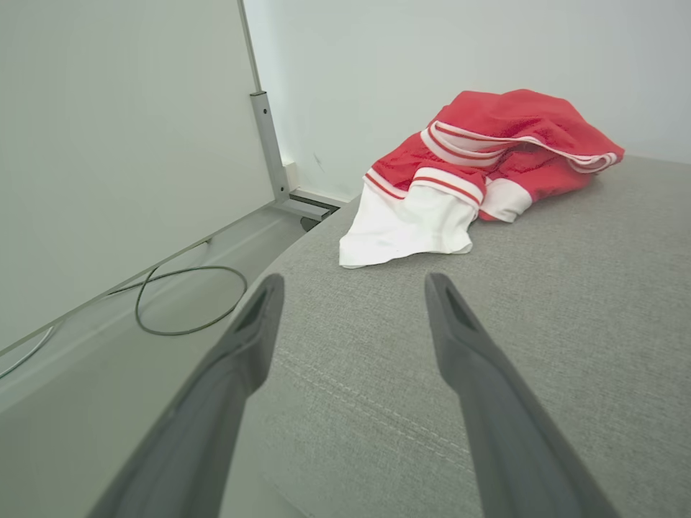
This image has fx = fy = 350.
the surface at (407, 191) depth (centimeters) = 34.1
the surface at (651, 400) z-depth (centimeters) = 18.4
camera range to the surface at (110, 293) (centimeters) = 73.0
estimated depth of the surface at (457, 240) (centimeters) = 29.8
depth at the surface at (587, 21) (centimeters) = 55.5
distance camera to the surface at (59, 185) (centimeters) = 61.6
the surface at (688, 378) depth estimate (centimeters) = 18.7
